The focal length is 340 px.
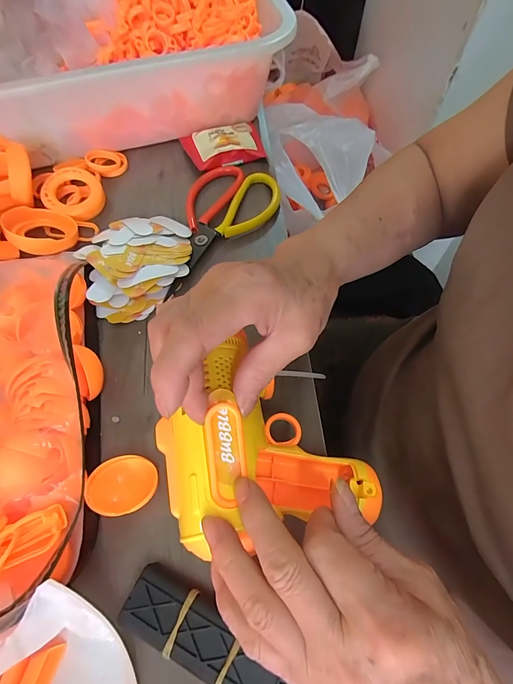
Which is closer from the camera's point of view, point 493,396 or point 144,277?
point 493,396

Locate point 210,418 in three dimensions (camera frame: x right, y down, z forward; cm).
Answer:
(-2.5, 4.3, 18.1)

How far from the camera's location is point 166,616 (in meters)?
0.178

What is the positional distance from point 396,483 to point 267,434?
0.391 feet

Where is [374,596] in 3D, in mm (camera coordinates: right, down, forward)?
(45, 98, 122)

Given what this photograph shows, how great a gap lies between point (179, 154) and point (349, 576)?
421 mm

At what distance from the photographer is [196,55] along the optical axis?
0.314m

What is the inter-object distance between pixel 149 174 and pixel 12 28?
8.34 inches

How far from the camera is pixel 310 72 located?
77.7 centimetres

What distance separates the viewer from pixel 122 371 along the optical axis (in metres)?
0.274

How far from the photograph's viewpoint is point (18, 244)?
300mm

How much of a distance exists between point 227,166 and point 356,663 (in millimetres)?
402

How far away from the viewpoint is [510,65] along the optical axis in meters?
0.480

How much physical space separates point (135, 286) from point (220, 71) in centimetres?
22.7

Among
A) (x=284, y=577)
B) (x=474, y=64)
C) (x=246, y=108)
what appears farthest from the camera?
(x=474, y=64)

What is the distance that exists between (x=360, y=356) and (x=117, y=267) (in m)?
0.262

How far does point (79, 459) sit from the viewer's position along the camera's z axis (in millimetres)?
209

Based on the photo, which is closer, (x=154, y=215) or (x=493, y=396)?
(x=493, y=396)

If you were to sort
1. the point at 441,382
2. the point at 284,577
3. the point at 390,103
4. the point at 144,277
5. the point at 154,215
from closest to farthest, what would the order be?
the point at 284,577 → the point at 441,382 → the point at 144,277 → the point at 154,215 → the point at 390,103

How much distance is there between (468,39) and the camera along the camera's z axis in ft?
1.495

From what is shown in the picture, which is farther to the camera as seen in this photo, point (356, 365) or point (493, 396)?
point (356, 365)

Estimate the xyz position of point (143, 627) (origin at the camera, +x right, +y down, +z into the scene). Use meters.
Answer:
(-0.062, 0.158, 0.177)

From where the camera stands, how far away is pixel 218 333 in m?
0.152
